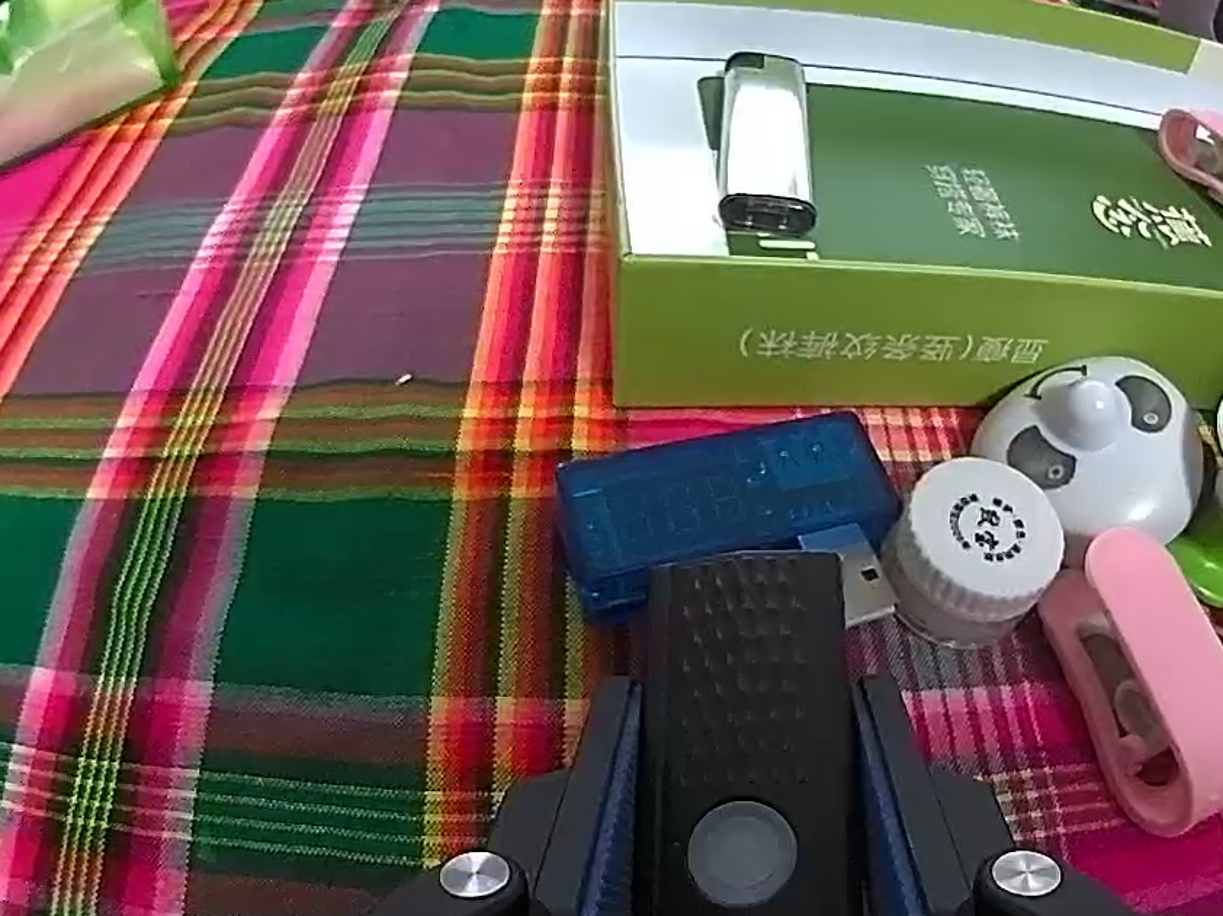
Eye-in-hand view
**Suppose the white screw cap at pixel (978, 537) gets packed so it sits right over the green plastic packet at pixel (83, 45). In the photo, does the white screw cap at pixel (978, 537) move left or right?**
Left

**If you stood where the camera is, facing the same way, which way, left or right, would you turn your head to look straight at the box at pixel (1002, 222)?**
Right

**If the green plastic packet at pixel (83, 45) tows the white screw cap at pixel (978, 537) behind it, which way is the pair heading in the image, right or left?**
Left

